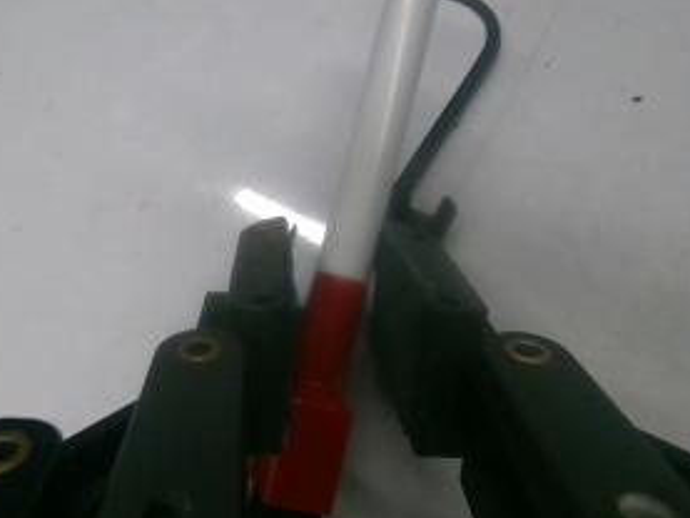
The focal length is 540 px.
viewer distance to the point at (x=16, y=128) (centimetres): 14.6
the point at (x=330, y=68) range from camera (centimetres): 14.4
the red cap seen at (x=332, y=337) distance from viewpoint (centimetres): 8.9
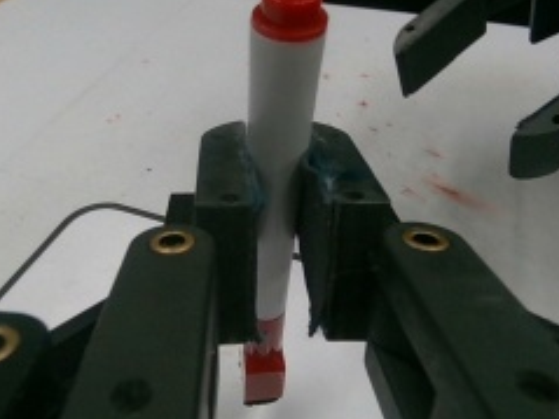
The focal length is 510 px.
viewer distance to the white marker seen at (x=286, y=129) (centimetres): 9.3
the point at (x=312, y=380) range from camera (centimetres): 17.8
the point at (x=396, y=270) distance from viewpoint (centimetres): 7.4
